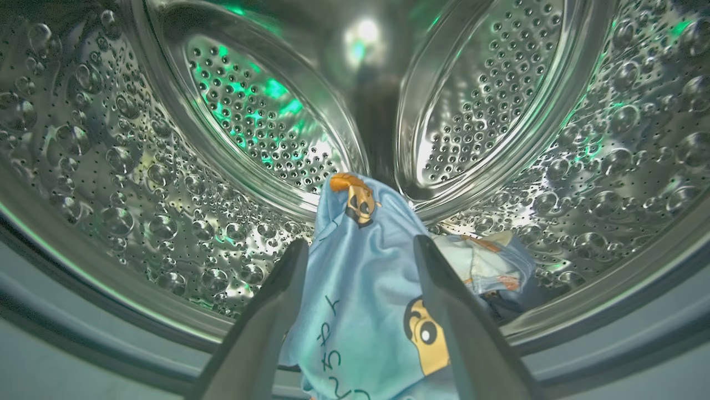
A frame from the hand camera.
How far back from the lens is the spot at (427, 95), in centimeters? 29.9 centimeters
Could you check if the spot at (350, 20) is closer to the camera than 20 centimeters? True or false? false
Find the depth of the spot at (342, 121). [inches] 12.7 inches
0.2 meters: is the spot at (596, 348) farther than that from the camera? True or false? false
